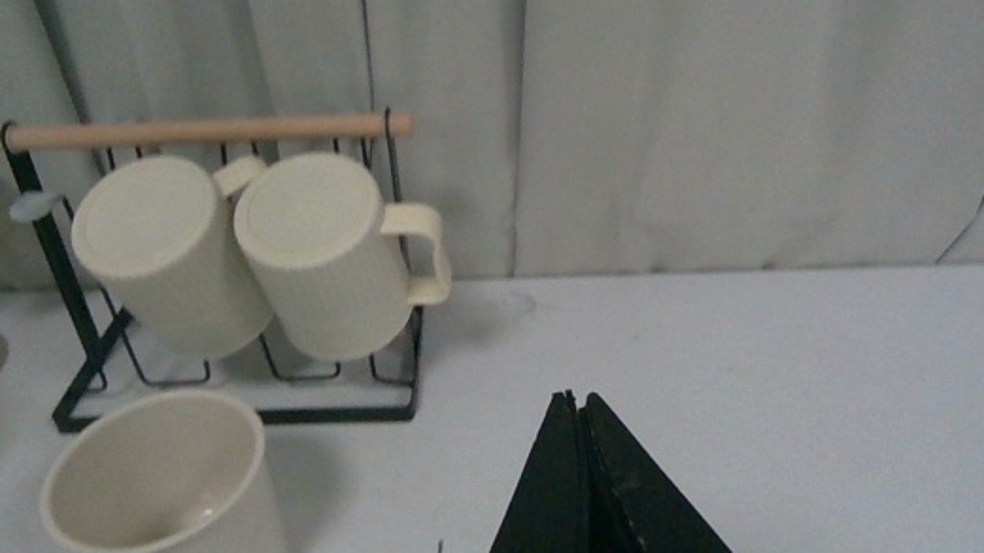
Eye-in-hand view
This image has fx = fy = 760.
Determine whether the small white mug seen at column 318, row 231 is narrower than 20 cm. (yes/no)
yes
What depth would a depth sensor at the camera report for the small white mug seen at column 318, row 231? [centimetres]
about 36.8 cm
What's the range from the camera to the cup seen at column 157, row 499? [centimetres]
about 38.2 cm
